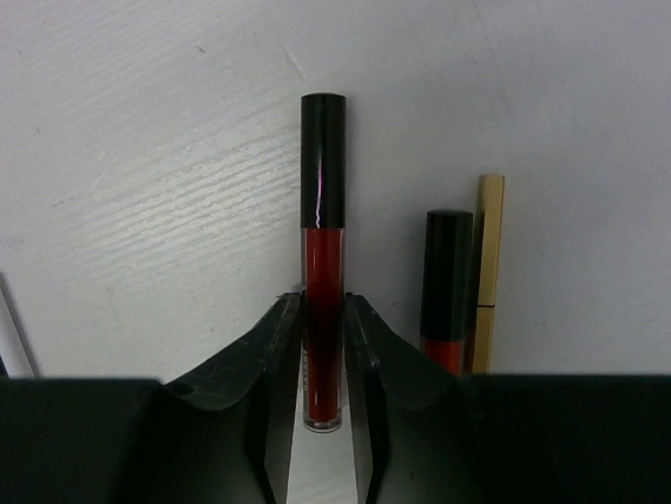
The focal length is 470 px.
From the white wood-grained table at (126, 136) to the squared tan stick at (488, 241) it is 11.6 centimeters.
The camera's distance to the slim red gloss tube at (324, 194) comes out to 13.2 centimeters.
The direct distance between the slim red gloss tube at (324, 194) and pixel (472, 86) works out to 5.4 centimeters.
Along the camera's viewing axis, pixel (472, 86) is 13.6 centimeters out.
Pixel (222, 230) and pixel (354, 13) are 7.6 centimeters apart.
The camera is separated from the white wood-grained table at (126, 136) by 14.2 centimeters.
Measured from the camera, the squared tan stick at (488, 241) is 14.1 centimeters away.
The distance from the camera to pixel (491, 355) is 15.1 centimeters.
